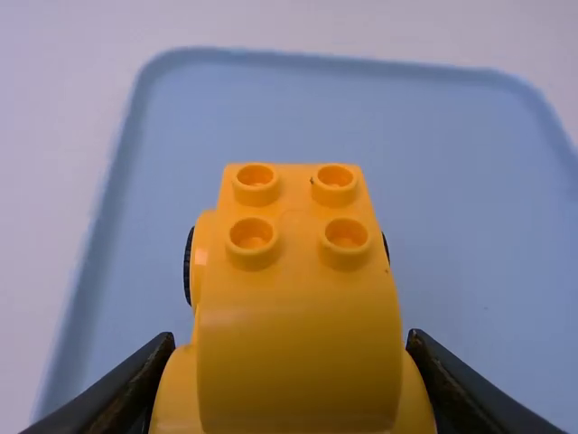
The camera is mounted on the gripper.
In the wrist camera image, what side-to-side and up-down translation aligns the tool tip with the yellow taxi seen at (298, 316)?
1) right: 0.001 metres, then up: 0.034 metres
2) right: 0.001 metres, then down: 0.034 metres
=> 1
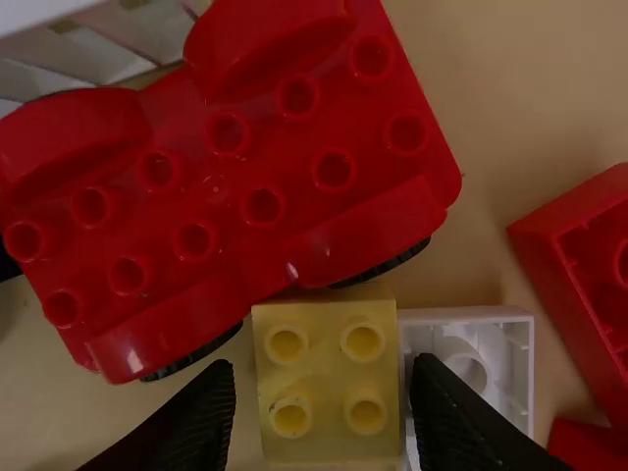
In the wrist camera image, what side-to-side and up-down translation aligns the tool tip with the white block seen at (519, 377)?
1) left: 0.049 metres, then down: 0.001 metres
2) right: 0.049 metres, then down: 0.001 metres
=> 2
